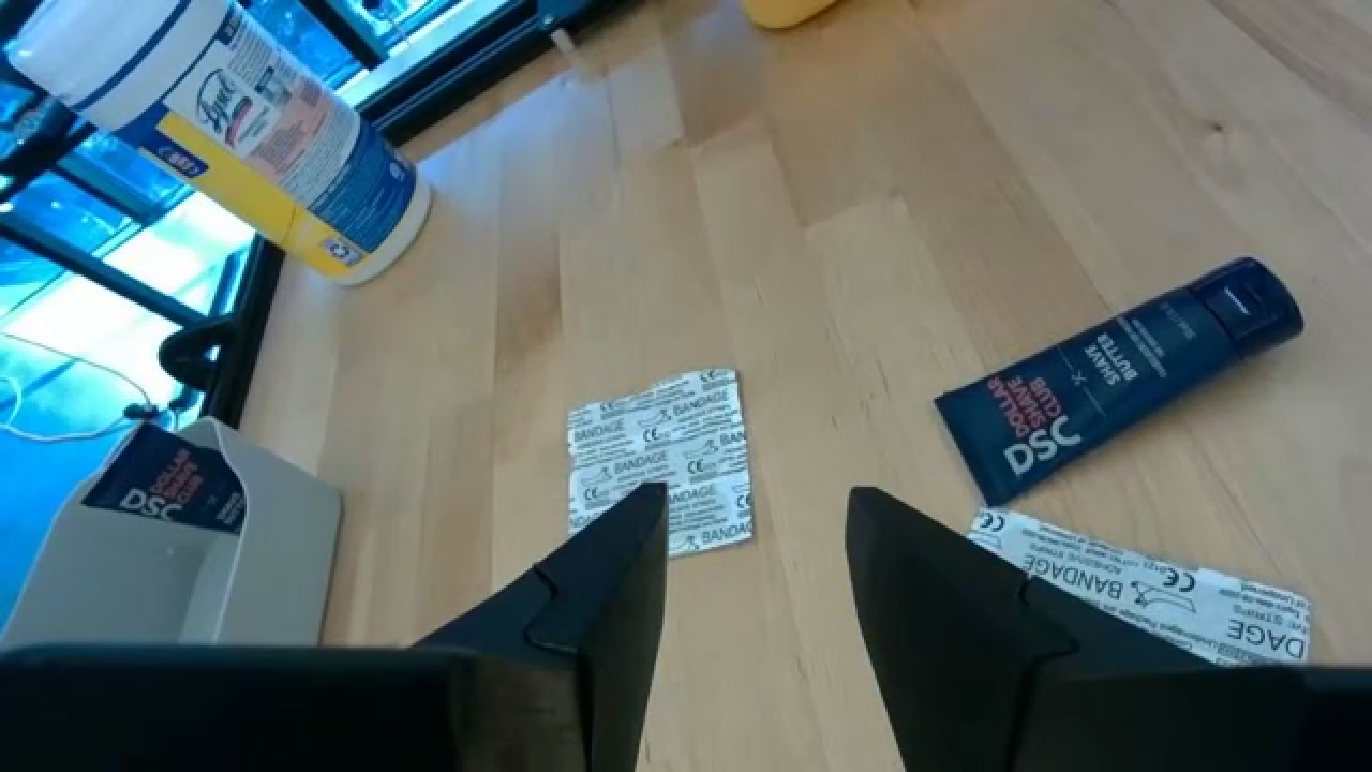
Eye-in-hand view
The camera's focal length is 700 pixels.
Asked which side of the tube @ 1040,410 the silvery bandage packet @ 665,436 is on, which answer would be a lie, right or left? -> Right.
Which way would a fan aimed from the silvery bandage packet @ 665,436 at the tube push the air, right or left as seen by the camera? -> Right.
